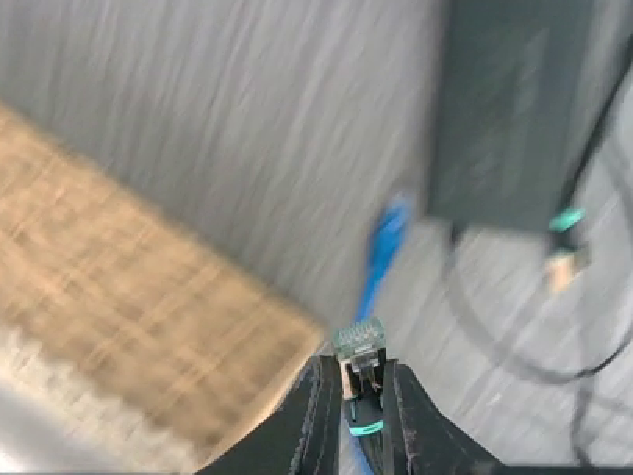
Let me check the distance from the spot at pixel 83,228 to the spot at pixel 141,202.
A) 30 millimetres
B) 71 millimetres
C) 46 millimetres
Answer: C
What's the camera depth reading for the spot at pixel 83,228?
A) 106 millimetres
B) 212 millimetres
C) 150 millimetres
D) 301 millimetres
Answer: D
By how much does the camera's distance to the spot at pixel 141,202 exceed its distance to the spot at pixel 157,330?
A) 74 millimetres
B) 52 millimetres
Answer: A
